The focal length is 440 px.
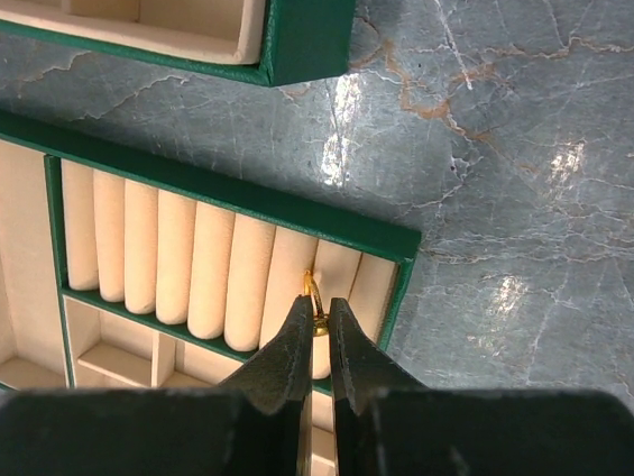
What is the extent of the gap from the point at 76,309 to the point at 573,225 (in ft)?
0.705

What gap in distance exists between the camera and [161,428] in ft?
0.108

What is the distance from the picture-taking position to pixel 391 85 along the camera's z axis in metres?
0.144

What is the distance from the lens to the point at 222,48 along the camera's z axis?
9.8cm

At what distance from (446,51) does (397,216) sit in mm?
57

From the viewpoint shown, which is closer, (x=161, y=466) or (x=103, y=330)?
(x=161, y=466)

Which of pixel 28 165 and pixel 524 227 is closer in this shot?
pixel 524 227

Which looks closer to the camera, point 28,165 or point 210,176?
point 210,176

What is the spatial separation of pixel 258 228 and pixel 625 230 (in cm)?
12.2

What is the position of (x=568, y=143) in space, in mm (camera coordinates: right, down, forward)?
(78, -29, 133)

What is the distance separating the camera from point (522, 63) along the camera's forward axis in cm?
12.9

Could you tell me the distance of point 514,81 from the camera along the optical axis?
13.2 centimetres

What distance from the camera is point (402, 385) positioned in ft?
0.253

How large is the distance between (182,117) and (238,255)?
60 millimetres

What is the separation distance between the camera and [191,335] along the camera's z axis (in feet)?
0.611

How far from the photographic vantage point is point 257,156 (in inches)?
6.69

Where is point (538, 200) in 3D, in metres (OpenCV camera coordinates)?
(0.073, -0.012, 0.142)

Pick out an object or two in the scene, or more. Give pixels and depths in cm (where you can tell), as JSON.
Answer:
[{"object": "loose tray", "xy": [237, 198], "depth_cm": 15.9}, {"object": "gold ring", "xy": [311, 286]}]
